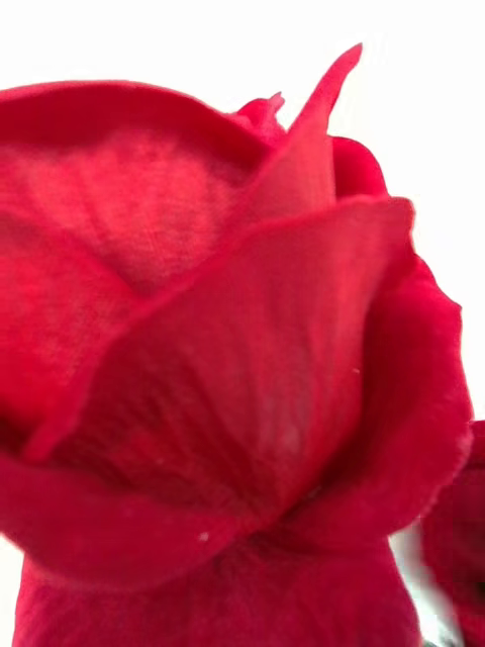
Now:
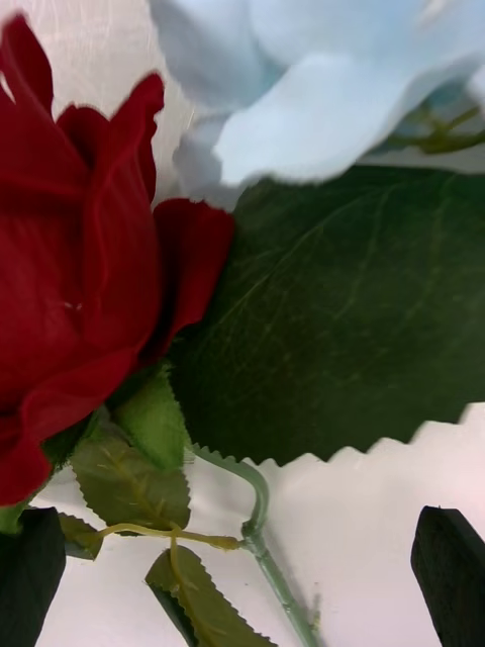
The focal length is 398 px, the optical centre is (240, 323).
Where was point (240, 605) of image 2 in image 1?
out of view
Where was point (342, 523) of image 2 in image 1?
out of view
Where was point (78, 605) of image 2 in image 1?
out of view
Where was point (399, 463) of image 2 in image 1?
out of view
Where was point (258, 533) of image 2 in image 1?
out of view
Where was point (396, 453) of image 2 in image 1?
out of view
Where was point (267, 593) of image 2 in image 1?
out of view
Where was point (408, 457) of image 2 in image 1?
out of view
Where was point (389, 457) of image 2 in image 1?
out of view
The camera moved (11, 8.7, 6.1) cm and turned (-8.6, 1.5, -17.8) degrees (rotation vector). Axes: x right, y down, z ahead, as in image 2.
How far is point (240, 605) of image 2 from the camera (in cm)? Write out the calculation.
Match in image 1: out of view, so can't triangulate
Depth by eye ≈ 15.6 cm
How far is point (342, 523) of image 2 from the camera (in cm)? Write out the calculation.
Match in image 1: out of view, so can't triangulate
Depth by eye ≈ 15.0 cm
